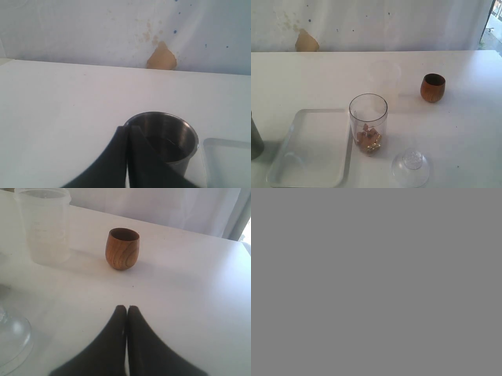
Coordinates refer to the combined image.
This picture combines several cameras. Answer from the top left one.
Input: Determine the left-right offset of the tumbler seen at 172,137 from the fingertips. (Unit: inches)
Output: It comes to 2.5 inches right.
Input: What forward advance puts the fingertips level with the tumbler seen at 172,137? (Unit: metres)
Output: That'd be 0.123 metres.
